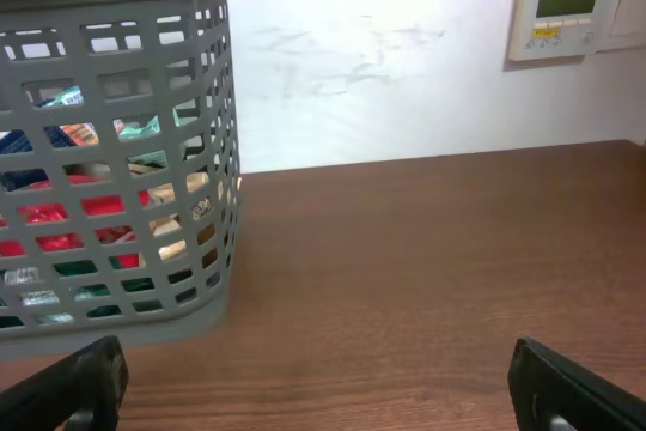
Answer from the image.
the basket at (196, 305) distance from fingertips:
23.8 centimeters
